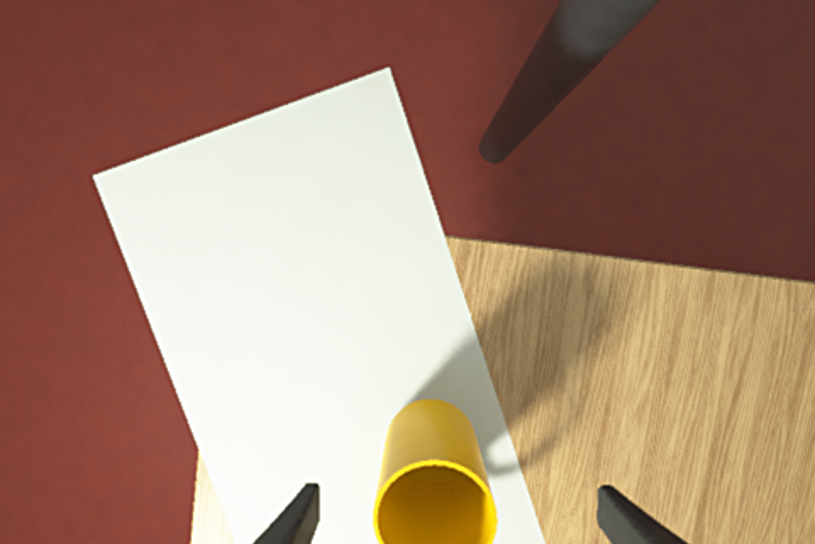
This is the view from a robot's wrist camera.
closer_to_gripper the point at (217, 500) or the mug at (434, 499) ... the mug at (434, 499)
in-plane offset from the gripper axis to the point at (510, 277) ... 73 mm right, 41 mm up
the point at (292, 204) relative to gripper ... 116 mm left, 104 mm up, 285 mm forward
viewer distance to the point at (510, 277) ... 383 mm
